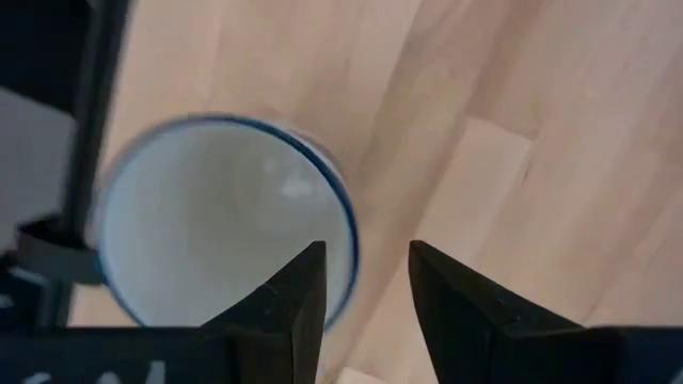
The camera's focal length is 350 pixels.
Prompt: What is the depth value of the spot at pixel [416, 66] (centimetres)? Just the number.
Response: 19.3

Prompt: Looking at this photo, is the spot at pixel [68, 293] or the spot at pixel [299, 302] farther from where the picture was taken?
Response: spot at pixel [68, 293]

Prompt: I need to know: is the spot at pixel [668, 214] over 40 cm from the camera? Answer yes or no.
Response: No

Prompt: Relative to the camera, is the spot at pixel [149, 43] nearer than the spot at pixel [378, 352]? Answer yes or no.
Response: Yes

